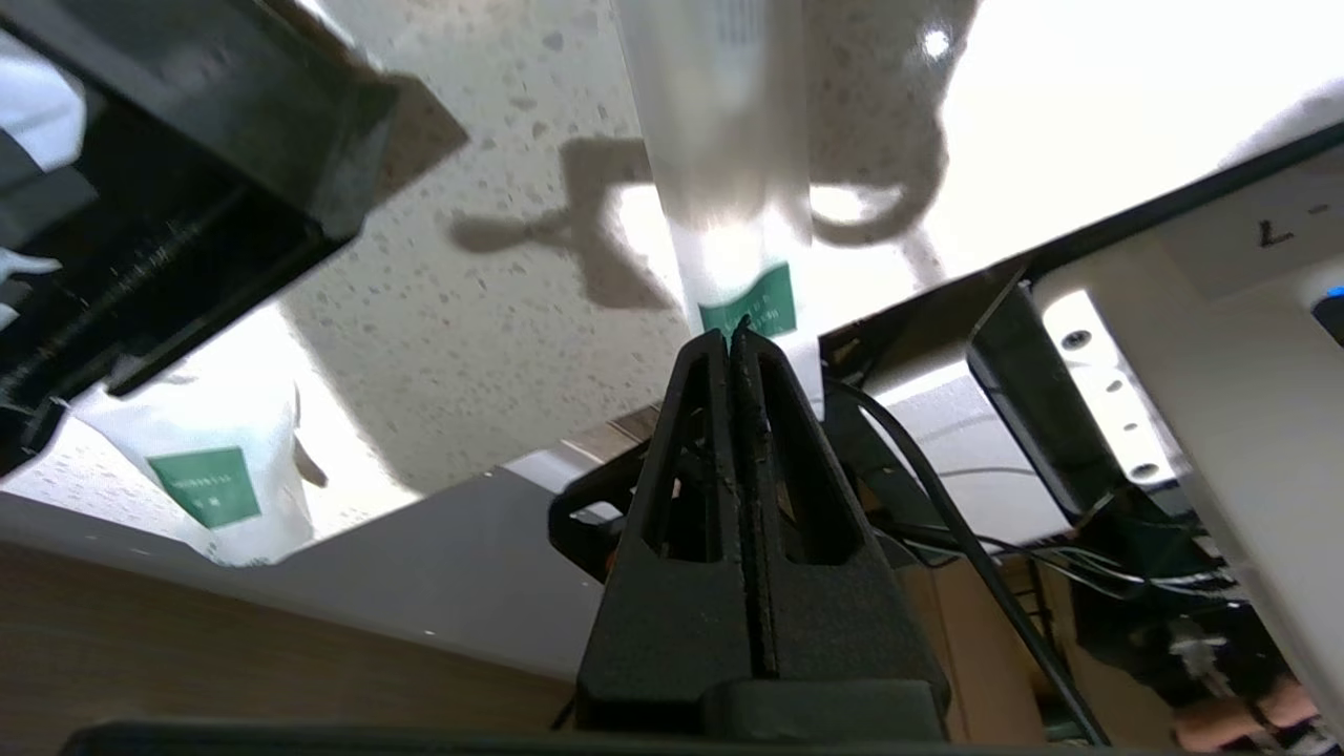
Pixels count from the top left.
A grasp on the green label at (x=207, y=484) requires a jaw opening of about 26 mm.
